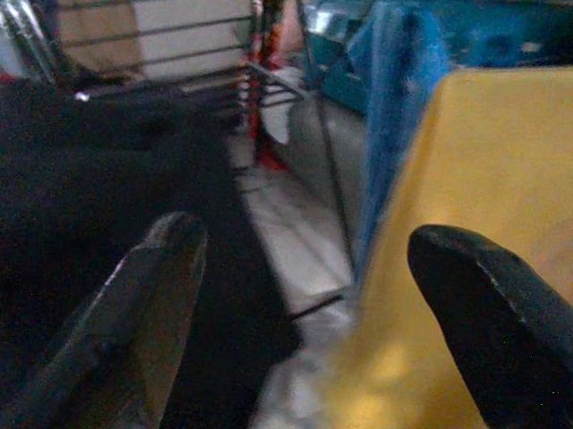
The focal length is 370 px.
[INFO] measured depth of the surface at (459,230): 8.7 centimetres
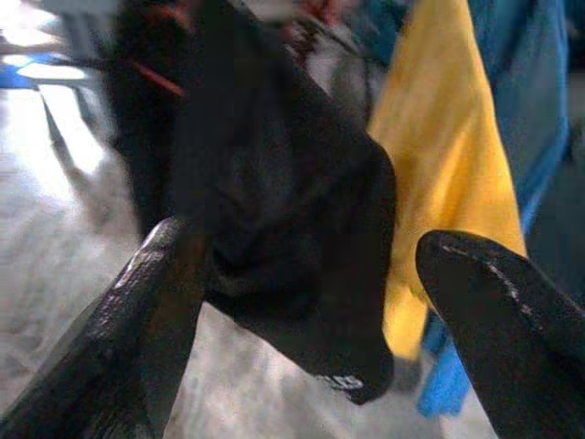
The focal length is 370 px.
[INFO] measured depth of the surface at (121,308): 6.1 centimetres
